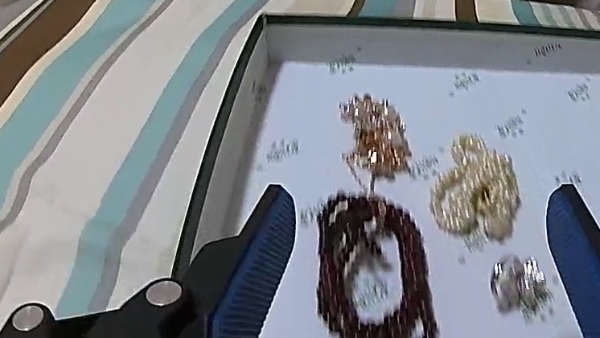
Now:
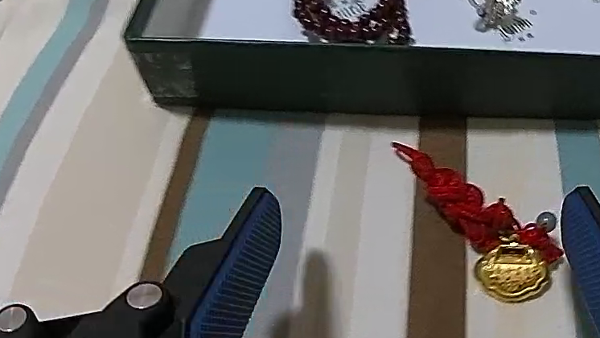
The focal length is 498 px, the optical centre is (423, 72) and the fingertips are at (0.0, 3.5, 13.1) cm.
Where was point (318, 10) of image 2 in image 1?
[342, 309]
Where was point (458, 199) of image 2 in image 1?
out of view
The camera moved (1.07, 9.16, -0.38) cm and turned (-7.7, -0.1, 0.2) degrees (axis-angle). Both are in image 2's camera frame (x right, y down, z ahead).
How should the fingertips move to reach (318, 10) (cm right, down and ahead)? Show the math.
Match in image 1: (342, 309)
Lens distortion: too large to triangulate
Estimated depth ~ 19.0 cm
Right of the camera = (x - centre x) * depth / focal length = (318 - 423) * 19.0 / 498 = -4.0 cm
Down from the camera = (y - centre y) * depth / focal length = (10 - 72) * 19.0 / 498 = -2.4 cm
Offset = (right, down, depth) - fingertips = (-4.0, -2.4, 19.0) - (0.0, 3.5, 13.1) = (-4.0, -5.9, 5.9) cm
Would the fingertips close on that exact spot? no
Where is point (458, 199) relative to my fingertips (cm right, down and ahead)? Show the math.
Match in image 1: out of view, so can't triangulate
Estimated depth ~ 14.1 cm
Right of the camera = (x - centre x) * depth / focal length = (458 - 423) * 14.1 / 498 = 1.0 cm
Down from the camera = (y - centre y) * depth / focal length = (199 - 72) * 14.1 / 498 = 3.6 cm
Offset = (right, down, depth) - fingertips = (1.0, 3.6, 14.1) - (0.0, 3.5, 13.1) = (1.0, 0.1, 1.0) cm
Would the fingertips close on that exact spot? maybe
